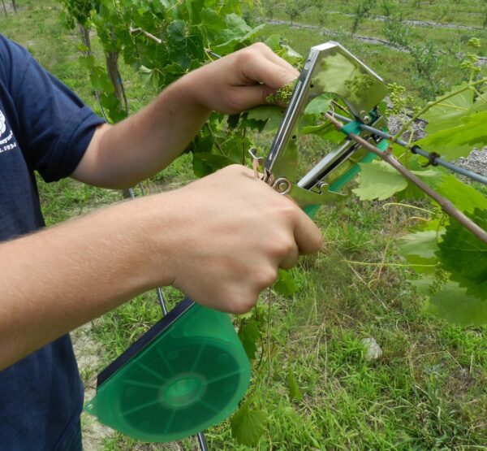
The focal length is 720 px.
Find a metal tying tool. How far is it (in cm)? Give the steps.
Position in the image: (342, 158)
Edge pixels: (297, 202), (352, 54)
Apparent size = √((352 - 297)² + (202 - 54)²) = 158 px
True size ≈ 13.2 cm
Distance = focal length · true size / apparent size = 720 · 13.2 / 158 = 60.2 cm
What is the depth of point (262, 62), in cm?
68.0
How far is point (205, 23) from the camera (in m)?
0.927
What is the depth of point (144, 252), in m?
0.547
